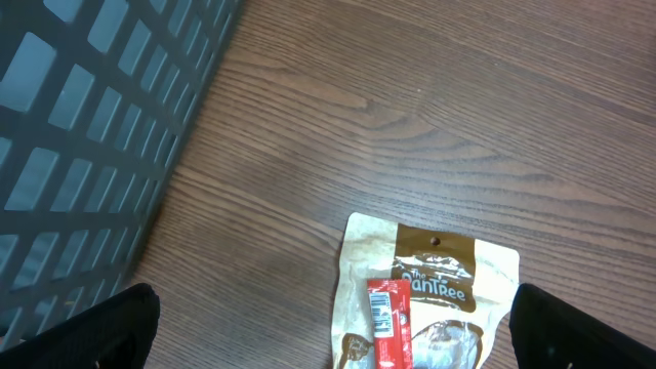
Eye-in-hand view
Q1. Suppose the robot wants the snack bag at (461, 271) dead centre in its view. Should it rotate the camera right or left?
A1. right

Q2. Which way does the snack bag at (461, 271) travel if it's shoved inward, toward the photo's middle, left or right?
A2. left

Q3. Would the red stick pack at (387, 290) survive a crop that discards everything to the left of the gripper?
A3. yes

